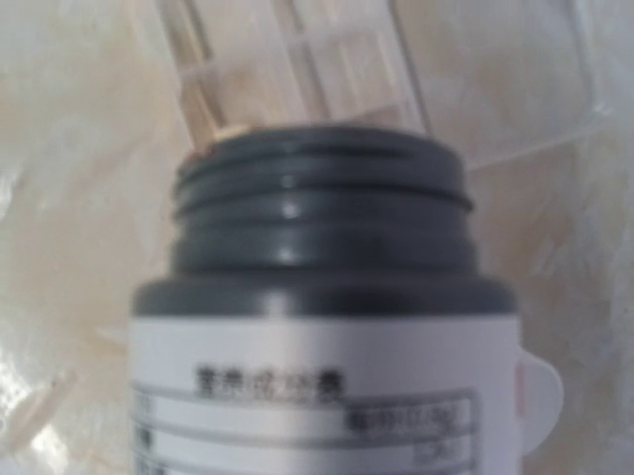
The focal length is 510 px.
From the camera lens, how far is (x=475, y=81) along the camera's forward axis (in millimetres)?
172

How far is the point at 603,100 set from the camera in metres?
0.192

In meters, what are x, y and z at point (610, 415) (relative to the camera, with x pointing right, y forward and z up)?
(0.148, 0.220, -0.088)

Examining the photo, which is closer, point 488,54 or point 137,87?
point 137,87

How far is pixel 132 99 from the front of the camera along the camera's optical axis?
5.52 inches

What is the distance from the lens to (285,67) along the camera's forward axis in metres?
0.152

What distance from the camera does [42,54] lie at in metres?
0.131

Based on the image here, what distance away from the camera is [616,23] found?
189 mm

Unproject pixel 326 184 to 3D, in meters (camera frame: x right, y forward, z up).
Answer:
(0.002, 0.057, 0.006)

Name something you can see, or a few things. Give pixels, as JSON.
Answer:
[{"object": "white label", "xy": [322, 346]}]

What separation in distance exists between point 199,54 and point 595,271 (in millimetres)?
182

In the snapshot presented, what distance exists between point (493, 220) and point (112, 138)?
13.5cm

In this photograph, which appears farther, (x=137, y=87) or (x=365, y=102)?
(x=365, y=102)

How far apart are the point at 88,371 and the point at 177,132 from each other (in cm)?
7.9

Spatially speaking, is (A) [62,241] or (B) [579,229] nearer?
(A) [62,241]

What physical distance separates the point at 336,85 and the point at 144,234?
0.248 feet

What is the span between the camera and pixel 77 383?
0.146 metres

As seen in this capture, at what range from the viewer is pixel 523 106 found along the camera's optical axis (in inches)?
7.08
